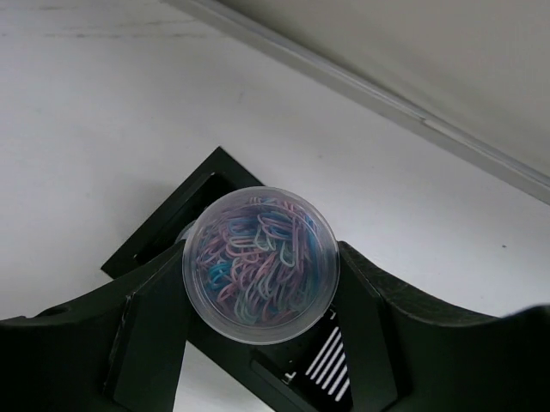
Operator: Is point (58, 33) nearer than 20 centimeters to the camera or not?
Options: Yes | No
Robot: No
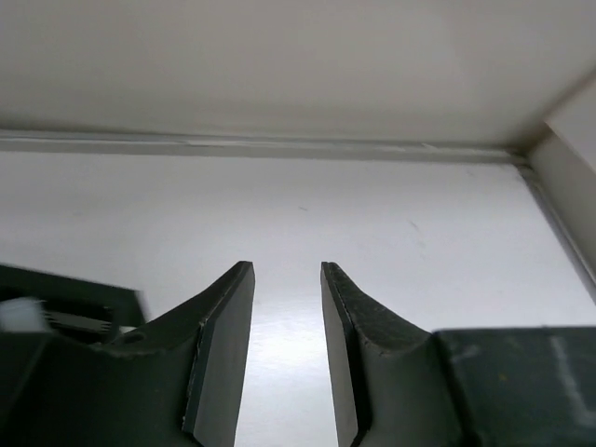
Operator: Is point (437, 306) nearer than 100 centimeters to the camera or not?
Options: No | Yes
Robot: Yes
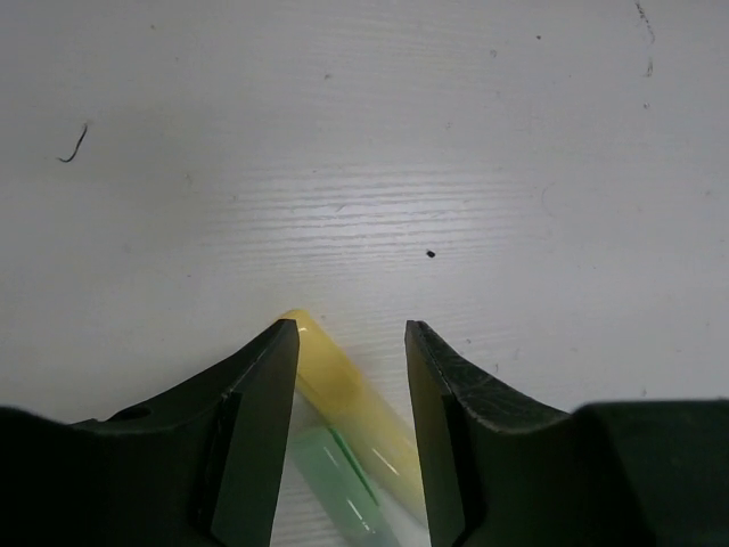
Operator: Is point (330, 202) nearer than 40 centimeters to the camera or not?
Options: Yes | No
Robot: Yes
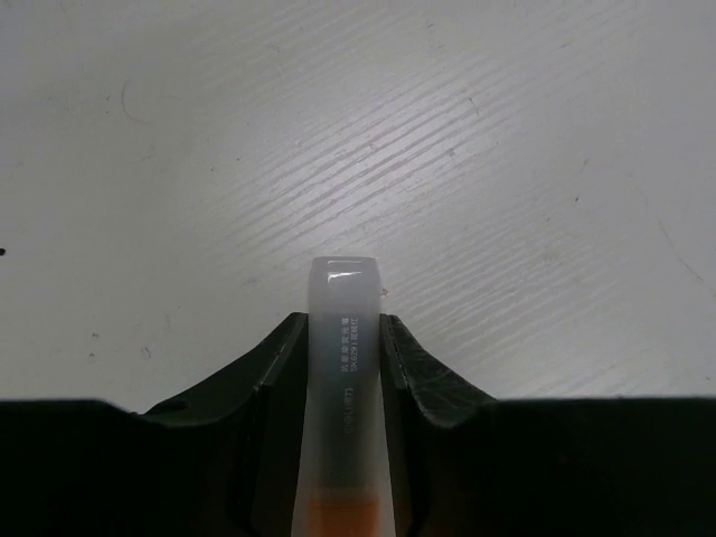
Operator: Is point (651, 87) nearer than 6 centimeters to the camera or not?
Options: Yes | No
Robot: No
